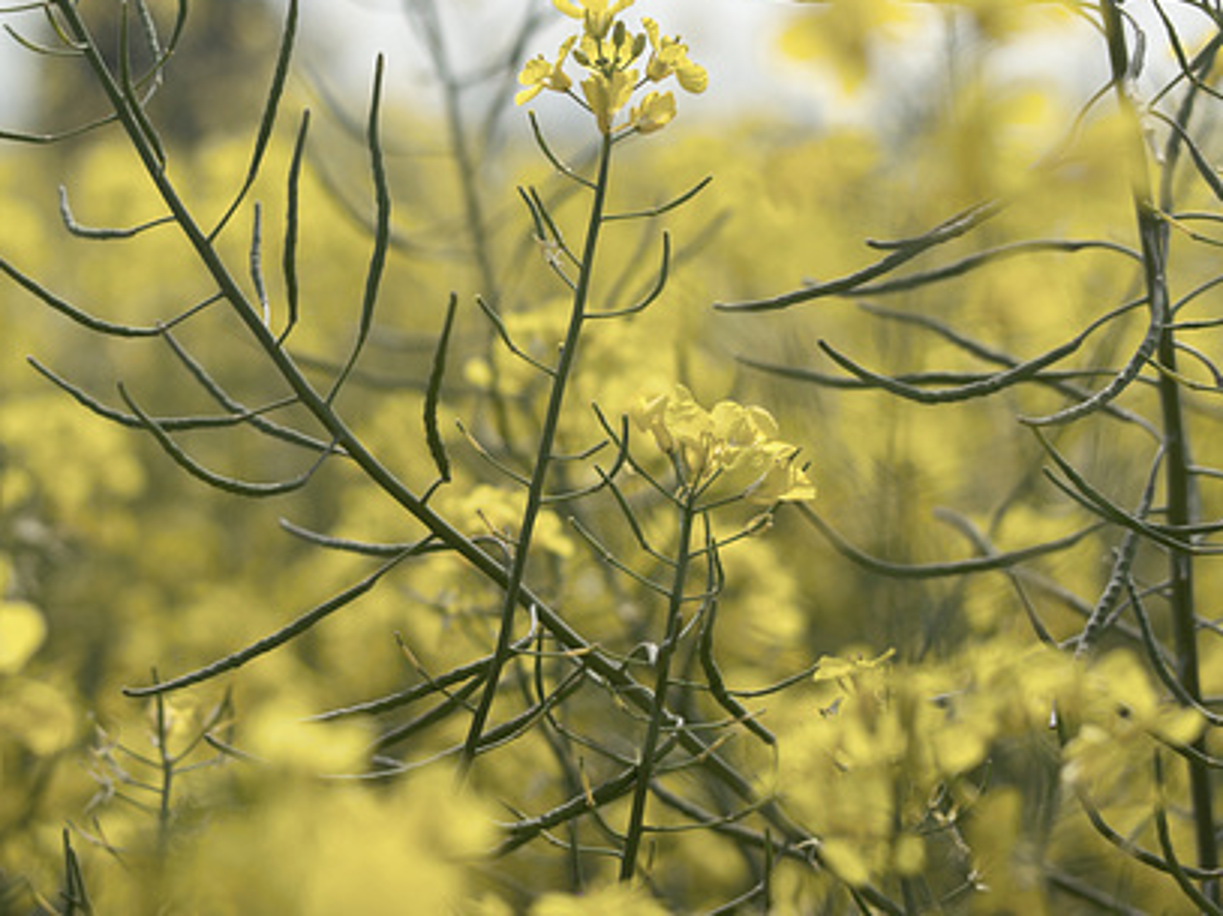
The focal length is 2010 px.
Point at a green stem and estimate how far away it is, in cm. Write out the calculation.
Pixel: (545, 451)
Edge pixels: (461, 776), (611, 139)
Span in pixels = sqrt((611 - 461)**2 + (776 - 139)**2) = 654 px
True span ~ 15.8 cm
Distance from the camera = focal length * true span / span in pixels = 2010 * 15.8 / 654 = 48.6 cm
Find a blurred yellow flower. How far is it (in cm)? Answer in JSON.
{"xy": [848, 22], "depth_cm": 62.1}
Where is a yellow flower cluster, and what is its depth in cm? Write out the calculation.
Pixel: (614, 64)
Edge pixels: (527, 61), (704, 88)
Span in pixels = sqrt((704 - 527)**2 + (88 - 61)**2) = 179 px
True span ~ 4.6 cm
Distance from the camera = focal length * true span / span in pixels = 2010 * 4.6 / 179 = 51.7 cm
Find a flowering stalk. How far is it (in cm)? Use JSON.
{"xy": [605, 109], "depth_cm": 51.2}
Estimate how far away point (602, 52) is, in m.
0.52
